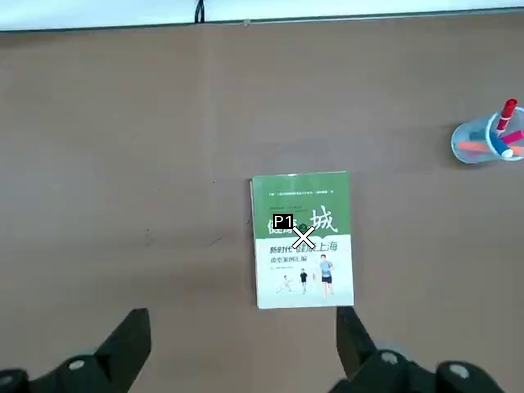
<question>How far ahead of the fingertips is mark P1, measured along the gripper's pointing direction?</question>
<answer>41.1 cm or so.</answer>
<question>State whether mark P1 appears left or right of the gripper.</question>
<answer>Right, that's it.</answer>
